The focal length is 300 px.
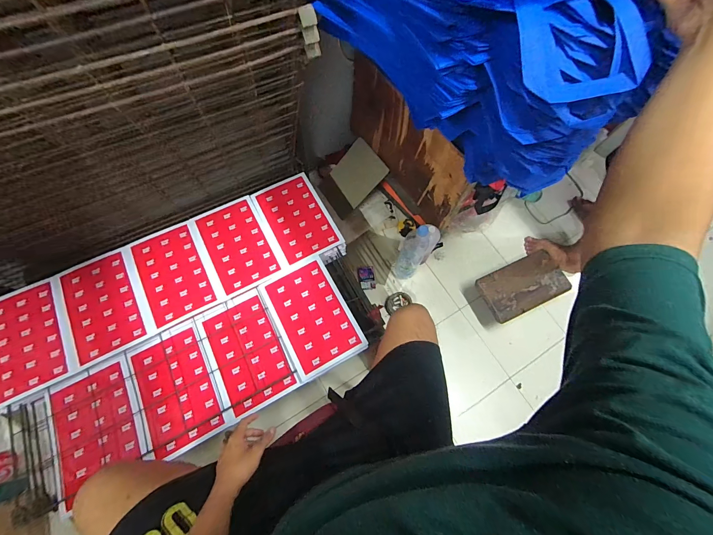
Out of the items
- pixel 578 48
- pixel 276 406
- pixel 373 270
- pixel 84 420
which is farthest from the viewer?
pixel 373 270

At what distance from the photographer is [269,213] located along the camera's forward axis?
1030mm

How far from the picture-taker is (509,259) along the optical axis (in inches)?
50.92

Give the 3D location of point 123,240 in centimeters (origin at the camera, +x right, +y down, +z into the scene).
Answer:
(-75.9, -8.7, 98.3)

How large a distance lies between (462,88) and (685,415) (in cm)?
38.8

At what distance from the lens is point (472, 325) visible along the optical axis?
3.957ft

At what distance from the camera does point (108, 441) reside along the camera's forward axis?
801 millimetres

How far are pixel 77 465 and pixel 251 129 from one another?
99.1cm

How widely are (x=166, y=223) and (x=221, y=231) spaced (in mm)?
182

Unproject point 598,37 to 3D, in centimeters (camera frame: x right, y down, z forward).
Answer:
(27.3, -26.0, 34.1)

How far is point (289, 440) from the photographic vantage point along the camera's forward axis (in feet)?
1.989

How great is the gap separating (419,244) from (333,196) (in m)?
0.466

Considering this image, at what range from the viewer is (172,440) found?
2.597 feet

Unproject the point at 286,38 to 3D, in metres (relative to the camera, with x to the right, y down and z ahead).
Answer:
(-0.111, -0.363, 0.480)

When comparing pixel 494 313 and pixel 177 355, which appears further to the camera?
pixel 494 313

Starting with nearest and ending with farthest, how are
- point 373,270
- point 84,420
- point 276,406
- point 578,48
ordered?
point 578,48, point 84,420, point 276,406, point 373,270

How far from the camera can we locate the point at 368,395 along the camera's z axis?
1.812ft

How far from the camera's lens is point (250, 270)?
96.2 cm

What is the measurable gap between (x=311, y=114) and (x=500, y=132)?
3.142 ft

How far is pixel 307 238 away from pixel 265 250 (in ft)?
0.461

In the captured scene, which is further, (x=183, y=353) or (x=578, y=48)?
(x=183, y=353)

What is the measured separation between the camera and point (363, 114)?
1.116 meters
